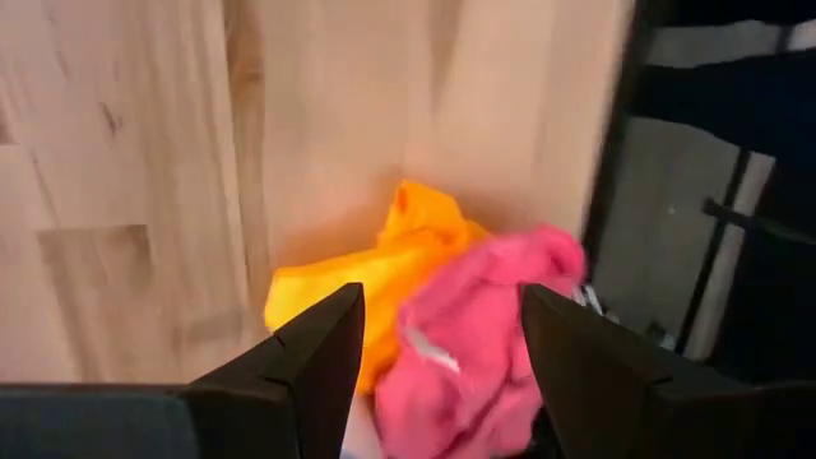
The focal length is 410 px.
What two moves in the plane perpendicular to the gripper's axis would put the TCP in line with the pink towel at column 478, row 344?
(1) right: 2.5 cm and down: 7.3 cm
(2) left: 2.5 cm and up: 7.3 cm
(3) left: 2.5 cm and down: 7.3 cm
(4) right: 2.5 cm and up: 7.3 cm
1
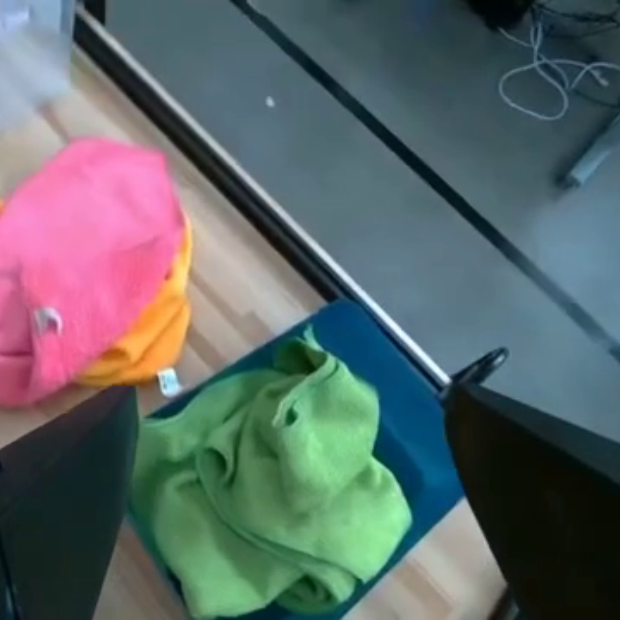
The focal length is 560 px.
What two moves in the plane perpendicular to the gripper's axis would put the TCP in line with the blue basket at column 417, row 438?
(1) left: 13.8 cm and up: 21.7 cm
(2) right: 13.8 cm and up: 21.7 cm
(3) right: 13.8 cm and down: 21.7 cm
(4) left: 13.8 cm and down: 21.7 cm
3
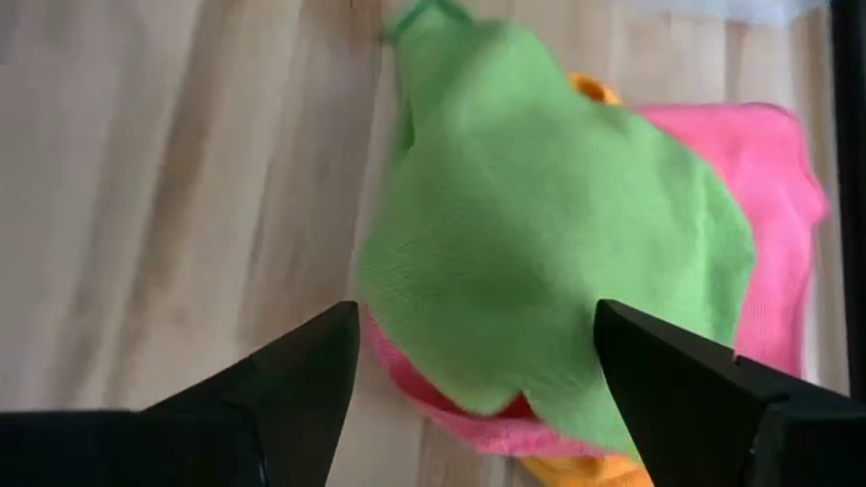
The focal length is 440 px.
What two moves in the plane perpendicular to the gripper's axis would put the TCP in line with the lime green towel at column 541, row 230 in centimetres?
right: 1.7 cm and up: 1.7 cm
